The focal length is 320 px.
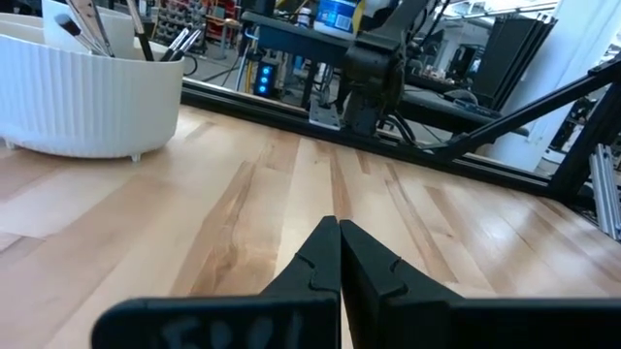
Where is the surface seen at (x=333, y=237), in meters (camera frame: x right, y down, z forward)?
(0.006, 0.017, 0.089)

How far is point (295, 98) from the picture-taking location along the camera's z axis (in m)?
3.439

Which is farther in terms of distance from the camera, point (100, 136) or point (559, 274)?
point (559, 274)

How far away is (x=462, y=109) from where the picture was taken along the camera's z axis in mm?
797

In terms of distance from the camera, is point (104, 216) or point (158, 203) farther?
point (158, 203)

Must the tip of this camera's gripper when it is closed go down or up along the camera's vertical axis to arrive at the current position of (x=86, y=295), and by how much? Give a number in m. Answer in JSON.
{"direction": "down", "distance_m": 0.039}

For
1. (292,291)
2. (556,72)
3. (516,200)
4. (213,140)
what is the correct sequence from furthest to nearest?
(556,72) > (516,200) > (213,140) > (292,291)

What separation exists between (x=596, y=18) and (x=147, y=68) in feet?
13.738

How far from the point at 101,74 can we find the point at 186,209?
114mm

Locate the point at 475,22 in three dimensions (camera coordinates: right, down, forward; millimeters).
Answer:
(2064, -1963, 3949)

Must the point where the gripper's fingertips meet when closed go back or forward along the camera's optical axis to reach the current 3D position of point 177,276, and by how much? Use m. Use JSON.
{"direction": "forward", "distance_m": 0.069}

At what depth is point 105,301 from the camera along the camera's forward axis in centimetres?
15.3

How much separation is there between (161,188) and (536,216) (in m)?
0.467

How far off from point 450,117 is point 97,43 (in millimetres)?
749

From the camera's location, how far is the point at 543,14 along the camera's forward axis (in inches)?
132.13

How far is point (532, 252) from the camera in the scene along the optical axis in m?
0.327

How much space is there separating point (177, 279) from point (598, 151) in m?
0.604

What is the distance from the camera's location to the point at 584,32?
3.050m

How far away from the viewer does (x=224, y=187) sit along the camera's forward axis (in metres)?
0.281

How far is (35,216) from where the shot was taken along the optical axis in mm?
190

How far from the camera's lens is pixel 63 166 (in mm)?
244

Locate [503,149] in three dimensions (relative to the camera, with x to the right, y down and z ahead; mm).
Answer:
(2177, -316, 3578)

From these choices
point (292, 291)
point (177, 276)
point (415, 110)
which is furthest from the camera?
point (415, 110)

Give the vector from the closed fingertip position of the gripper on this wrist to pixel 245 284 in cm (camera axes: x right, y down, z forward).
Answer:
(-5.1, 4.5, 7.7)

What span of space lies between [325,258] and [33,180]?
0.813 ft

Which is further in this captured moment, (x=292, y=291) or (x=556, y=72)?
(x=556, y=72)

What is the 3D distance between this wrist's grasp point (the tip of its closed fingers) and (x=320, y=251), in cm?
3.2
